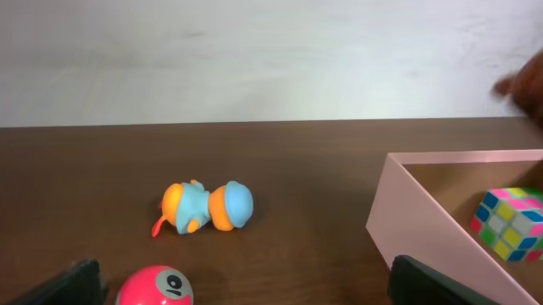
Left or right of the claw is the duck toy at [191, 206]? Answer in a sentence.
To reach the duck toy at [191, 206], the hand has to go left.
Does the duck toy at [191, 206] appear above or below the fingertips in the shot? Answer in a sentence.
The duck toy at [191, 206] appears above the fingertips in the shot.
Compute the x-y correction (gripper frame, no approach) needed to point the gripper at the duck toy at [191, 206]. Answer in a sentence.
Move the gripper 6.4 centimetres to the left and 11.4 centimetres down.
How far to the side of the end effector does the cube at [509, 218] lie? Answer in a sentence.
Centering the tool tip on the cube at [509, 218] calls for a sideways translation of 27.3 centimetres to the right.
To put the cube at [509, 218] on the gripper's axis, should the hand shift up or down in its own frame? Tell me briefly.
Move down.
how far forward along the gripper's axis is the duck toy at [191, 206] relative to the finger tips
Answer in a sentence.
Along the gripper's pointing direction, the duck toy at [191, 206] lies ahead of the fingertips by 20.9 centimetres.
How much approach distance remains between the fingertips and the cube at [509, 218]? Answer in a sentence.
Projected onto the approach axis, the distance from the fingertips to the cube at [509, 218] comes to 18.6 centimetres.
